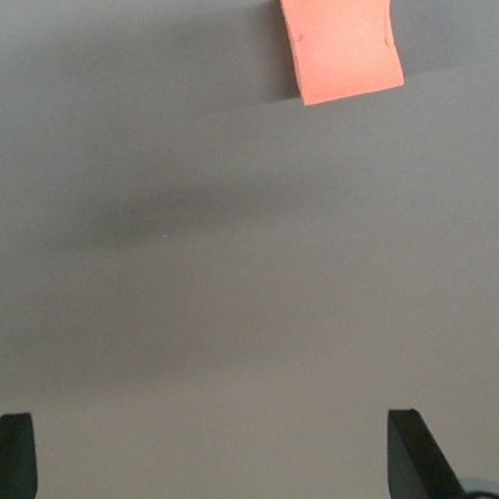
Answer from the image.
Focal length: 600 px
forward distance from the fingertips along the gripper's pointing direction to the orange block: 20.3 cm
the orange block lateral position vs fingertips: 6.3 cm to the right
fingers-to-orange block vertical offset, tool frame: 14.2 cm up
